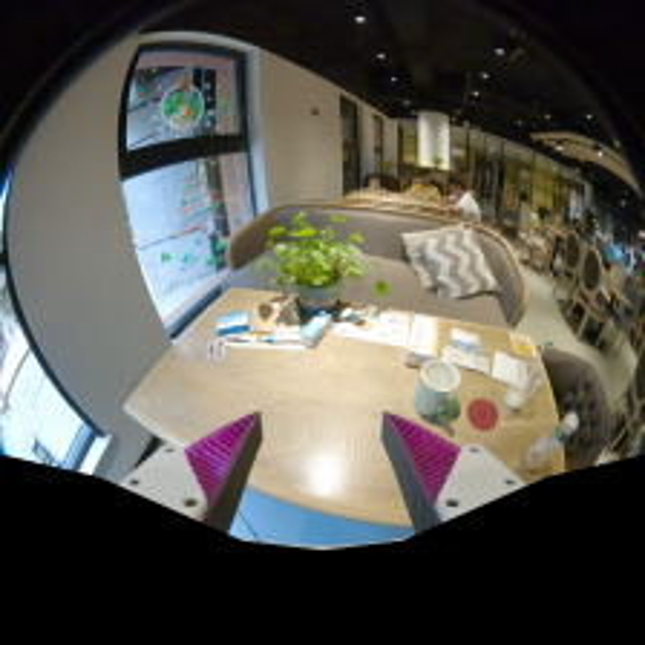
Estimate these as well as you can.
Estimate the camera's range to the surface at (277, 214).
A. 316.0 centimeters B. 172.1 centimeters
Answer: B.
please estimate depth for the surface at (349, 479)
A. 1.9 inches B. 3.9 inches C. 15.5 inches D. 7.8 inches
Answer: C.
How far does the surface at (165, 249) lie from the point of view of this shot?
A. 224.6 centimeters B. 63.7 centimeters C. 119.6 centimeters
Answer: C.
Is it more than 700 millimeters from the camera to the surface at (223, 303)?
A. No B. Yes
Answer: B.
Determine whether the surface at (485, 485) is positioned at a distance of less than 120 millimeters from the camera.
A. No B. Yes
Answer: B.
